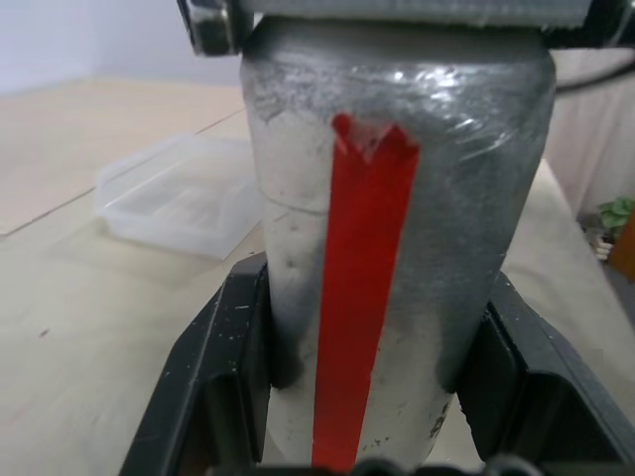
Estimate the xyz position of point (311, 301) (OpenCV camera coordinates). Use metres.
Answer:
(-0.001, 0.010, 0.063)

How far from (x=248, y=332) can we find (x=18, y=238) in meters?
0.274

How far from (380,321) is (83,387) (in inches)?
6.28

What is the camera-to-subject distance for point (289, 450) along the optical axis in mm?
91

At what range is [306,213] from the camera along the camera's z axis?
0.058 m

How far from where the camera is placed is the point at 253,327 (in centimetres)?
6.7

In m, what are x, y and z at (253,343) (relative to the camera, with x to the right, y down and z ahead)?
(-0.011, 0.018, 0.066)

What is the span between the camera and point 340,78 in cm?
5.3

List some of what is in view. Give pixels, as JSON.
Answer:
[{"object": "clear plastic box", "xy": [184, 193]}]

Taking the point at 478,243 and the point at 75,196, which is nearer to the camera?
the point at 478,243

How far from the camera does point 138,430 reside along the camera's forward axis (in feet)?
0.183

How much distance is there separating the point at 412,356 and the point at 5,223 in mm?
322

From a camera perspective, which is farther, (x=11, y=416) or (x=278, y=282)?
(x=11, y=416)

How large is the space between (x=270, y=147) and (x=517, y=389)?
54 millimetres

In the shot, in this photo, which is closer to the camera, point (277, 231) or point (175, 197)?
point (277, 231)

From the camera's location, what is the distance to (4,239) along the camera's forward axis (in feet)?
0.855

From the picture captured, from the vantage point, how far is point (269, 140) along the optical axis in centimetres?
5.8

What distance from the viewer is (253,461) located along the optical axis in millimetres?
69
